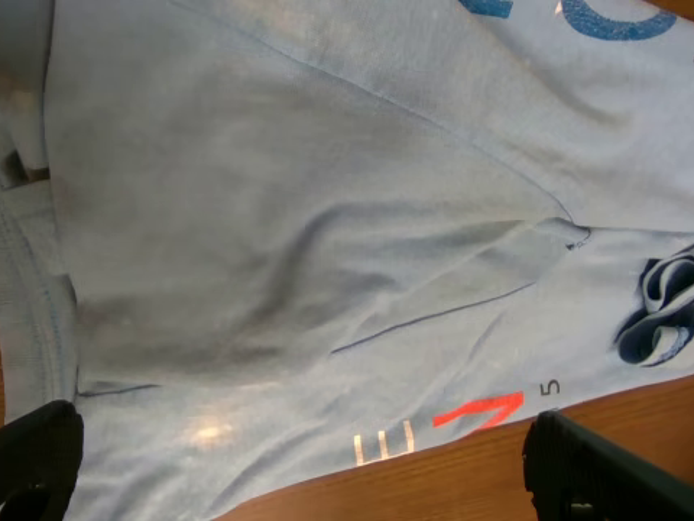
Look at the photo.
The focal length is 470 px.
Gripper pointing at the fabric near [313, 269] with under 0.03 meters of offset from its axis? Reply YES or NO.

YES.

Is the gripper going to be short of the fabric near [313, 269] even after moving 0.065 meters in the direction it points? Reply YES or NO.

YES.

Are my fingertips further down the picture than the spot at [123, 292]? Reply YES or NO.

YES.

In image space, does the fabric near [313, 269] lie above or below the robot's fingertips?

Above.

